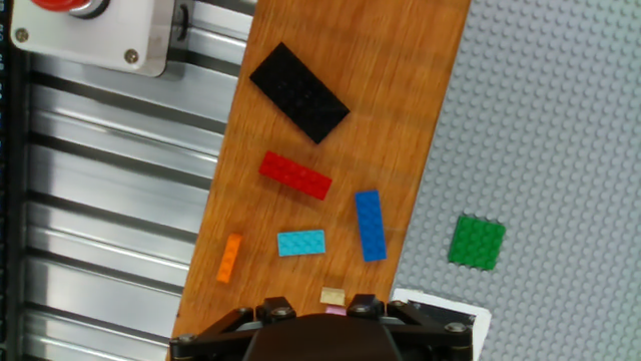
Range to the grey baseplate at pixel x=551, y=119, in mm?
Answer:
about 304 millimetres
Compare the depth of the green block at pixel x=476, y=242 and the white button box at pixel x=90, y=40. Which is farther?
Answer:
the green block
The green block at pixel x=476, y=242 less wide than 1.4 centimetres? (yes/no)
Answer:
no
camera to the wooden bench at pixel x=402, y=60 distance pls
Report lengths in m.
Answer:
about 0.300 metres
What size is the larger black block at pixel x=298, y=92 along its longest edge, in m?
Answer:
about 0.062 metres
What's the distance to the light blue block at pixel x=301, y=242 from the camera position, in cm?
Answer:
about 31.2 centimetres
